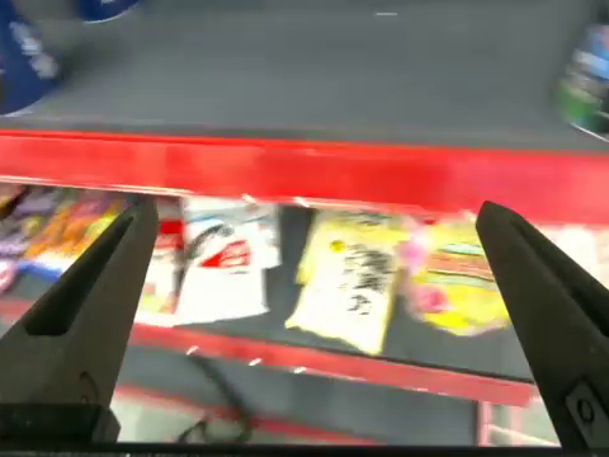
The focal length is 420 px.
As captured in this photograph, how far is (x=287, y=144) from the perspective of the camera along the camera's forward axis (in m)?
0.248

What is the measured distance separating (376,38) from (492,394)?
1.618 ft

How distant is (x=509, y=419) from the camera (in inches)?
34.93

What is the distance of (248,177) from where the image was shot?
263 millimetres

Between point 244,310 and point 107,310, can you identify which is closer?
point 107,310

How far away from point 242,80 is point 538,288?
24.1cm

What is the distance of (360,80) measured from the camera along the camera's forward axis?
0.881 ft

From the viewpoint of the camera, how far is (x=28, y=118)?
29.2 centimetres

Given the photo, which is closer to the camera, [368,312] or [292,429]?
[368,312]

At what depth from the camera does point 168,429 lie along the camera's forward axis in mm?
991

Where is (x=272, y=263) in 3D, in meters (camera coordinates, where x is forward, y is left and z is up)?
(0.661, 0.052, -0.055)

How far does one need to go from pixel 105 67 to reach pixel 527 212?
12.36 inches

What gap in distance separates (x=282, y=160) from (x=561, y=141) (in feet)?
0.486

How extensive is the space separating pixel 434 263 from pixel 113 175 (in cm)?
37.9

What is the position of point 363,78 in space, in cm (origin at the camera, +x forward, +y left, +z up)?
(27.0, -3.7, 9.6)

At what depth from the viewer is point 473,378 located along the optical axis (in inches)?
22.20

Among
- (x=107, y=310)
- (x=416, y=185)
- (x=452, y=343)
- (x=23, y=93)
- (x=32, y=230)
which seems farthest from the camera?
(x=32, y=230)

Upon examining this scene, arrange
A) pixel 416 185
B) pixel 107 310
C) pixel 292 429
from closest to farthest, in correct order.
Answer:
pixel 107 310
pixel 416 185
pixel 292 429

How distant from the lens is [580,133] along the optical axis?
0.722ft

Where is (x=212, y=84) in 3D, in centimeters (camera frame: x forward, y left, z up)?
(28.7, 6.4, 10.0)

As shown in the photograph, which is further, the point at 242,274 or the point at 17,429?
the point at 242,274

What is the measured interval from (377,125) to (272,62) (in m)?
0.101

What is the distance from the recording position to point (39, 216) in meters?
0.786
